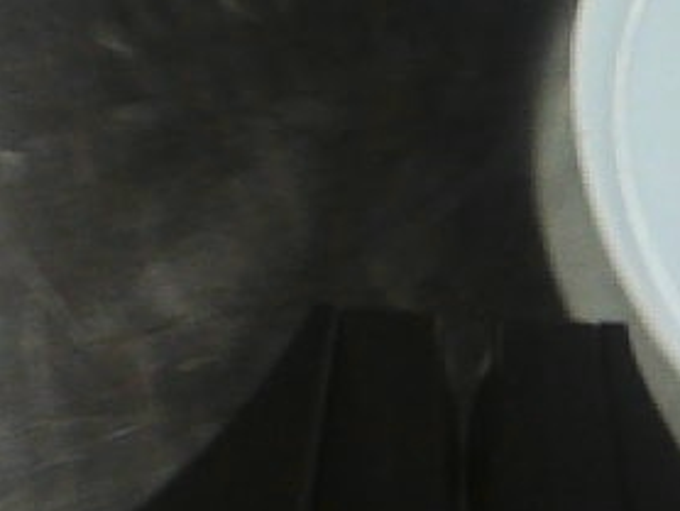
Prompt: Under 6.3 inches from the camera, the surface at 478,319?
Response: No

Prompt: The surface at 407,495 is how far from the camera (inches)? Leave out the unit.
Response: 3.5

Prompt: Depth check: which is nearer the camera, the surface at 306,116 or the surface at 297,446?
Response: surface at 297,446

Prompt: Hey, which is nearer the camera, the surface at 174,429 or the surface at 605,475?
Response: surface at 605,475

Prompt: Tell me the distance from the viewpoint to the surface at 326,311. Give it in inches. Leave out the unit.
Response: 4.3

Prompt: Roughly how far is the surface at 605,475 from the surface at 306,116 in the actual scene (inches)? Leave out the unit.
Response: 6.6

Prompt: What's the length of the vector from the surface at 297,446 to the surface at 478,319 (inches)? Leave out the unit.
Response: 5.9

